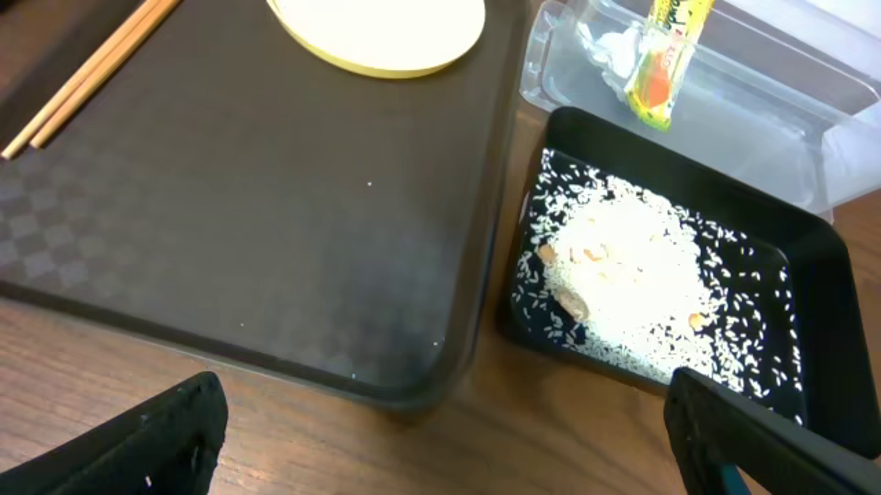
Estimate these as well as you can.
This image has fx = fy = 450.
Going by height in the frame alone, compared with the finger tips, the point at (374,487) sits lower.
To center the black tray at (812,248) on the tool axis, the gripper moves 31.0 cm right and 8.3 cm down.
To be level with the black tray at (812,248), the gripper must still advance 26.2 cm.
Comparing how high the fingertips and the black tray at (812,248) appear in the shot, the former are lower.
